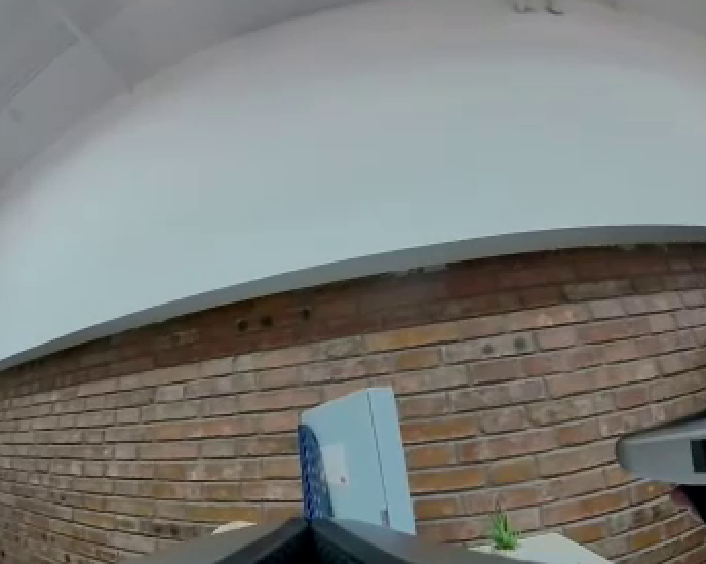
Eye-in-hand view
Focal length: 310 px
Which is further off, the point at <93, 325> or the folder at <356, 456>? the point at <93, 325>
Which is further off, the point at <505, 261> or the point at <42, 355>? the point at <42, 355>
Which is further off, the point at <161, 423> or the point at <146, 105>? the point at <146, 105>
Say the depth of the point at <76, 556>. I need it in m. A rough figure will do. about 0.54 m
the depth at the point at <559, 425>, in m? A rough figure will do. about 0.61 m
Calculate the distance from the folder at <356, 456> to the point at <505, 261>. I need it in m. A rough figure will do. about 0.68 m
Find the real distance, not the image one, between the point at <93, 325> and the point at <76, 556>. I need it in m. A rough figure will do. about 0.87 m
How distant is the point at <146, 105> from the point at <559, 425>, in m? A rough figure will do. about 2.14 m
